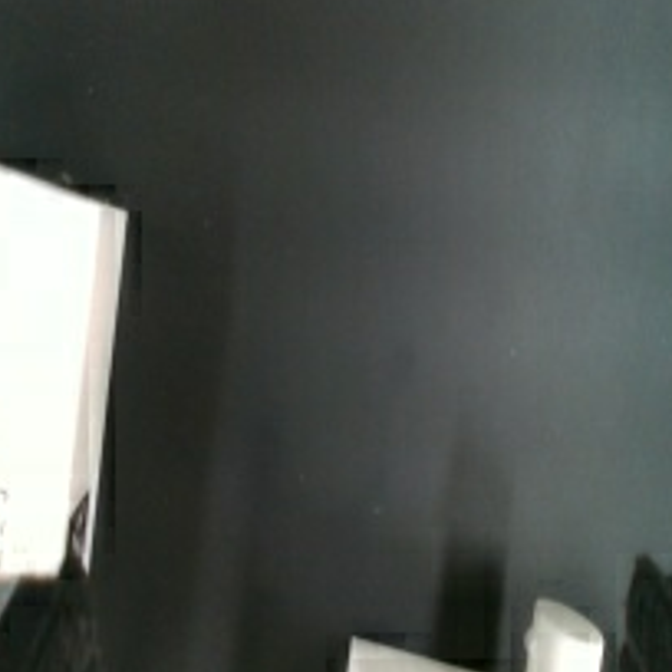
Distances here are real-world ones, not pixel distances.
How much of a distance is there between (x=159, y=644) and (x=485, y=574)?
0.379ft

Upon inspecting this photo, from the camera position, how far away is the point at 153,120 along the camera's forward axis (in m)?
0.168

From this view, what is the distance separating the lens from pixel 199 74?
0.169m

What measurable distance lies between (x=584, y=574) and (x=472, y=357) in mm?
64

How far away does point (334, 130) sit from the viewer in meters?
0.176

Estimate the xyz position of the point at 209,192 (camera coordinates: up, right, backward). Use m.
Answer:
(0.027, -0.042, -0.171)

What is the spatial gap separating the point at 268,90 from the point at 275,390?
0.056 metres

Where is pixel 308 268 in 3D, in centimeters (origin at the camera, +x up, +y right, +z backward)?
(1.3, -1.0, -17.7)

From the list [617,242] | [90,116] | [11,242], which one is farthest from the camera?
[617,242]

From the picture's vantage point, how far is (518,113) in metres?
0.184

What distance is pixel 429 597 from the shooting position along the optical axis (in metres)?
0.188

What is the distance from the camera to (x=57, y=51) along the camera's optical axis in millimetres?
162

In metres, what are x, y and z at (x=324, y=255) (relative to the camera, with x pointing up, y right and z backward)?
(0.016, -0.004, -0.177)

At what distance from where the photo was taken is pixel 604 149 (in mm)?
189

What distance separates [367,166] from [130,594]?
0.373 feet

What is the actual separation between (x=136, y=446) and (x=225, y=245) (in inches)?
1.87

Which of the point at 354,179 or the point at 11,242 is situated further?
the point at 354,179

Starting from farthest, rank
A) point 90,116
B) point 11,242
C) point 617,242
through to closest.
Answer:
point 617,242
point 90,116
point 11,242

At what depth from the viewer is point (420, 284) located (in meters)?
0.182

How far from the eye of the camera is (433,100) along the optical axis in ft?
0.590

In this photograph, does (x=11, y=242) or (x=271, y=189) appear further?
(x=271, y=189)

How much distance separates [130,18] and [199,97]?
25 mm
